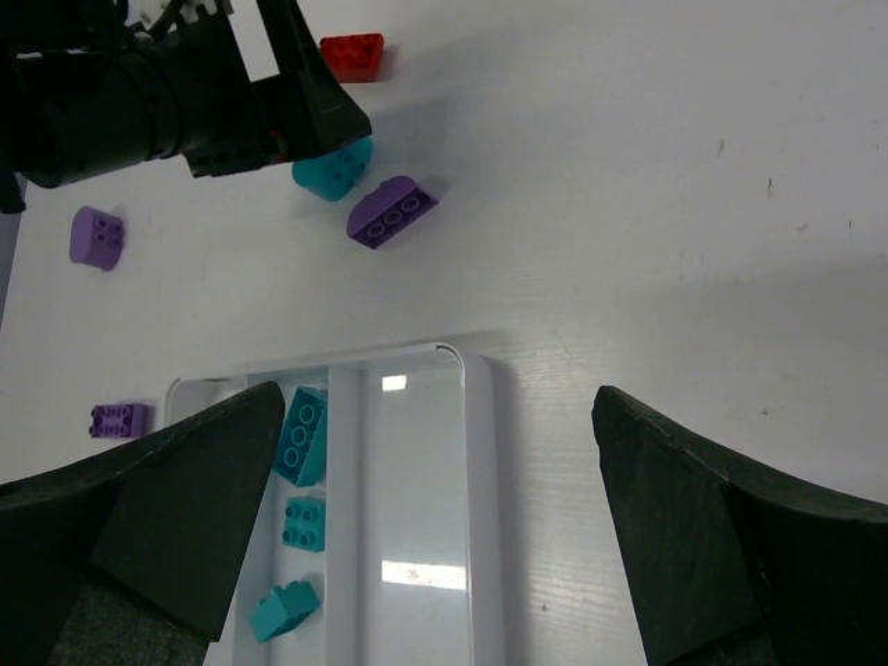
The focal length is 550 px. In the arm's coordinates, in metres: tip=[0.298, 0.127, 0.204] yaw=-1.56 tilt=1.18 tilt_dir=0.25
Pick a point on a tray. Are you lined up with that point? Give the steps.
Tray: pixel (405, 576)
Spot straight below the gripper: (611, 432)
Error right in the image ≈ -0.137 m
Error up in the image ≈ -0.090 m
Image right, in the arm's axes = (cos(yaw), sin(yaw)) = (cos(-1.56), sin(-1.56)) = (0.011, -1.000)
Image up, in the arm's axes = (-sin(yaw), cos(yaw)) = (1.000, 0.011)
Move = error right × image right + error up × image up = -0.137 × (0.011, -1.000) + (-0.090) × (1.000, 0.011) = (-0.092, 0.136) m
New position = tip + move = (0.298, 0.127) + (-0.092, 0.136) = (0.206, 0.263) m
Length of the move = √((-0.092)² + 0.136²) = 0.164 m
Lined up (within 0.02 m)? 0.164 ≥ 0.02, so no
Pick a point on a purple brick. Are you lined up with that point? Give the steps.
Purple brick: pixel (398, 201)
Spot straight below the gripper: (611, 432)
Error right in the image ≈ -0.130 m
Error up in the image ≈ 0.161 m
Image right, in the arm's axes = (cos(yaw), sin(yaw)) = (cos(-1.56), sin(-1.56)) = (0.011, -1.000)
Image up, in the arm's axes = (-sin(yaw), cos(yaw)) = (1.000, 0.011)
Move = error right × image right + error up × image up = -0.130 × (0.011, -1.000) + 0.161 × (1.000, 0.011) = (0.160, 0.132) m
New position = tip + move = (0.298, 0.127) + (0.160, 0.132) = (0.458, 0.259) m
Length of the move = √(0.160² + 0.132²) = 0.207 m
Lined up (within 0.02 m)? 0.207 ≥ 0.02, so no
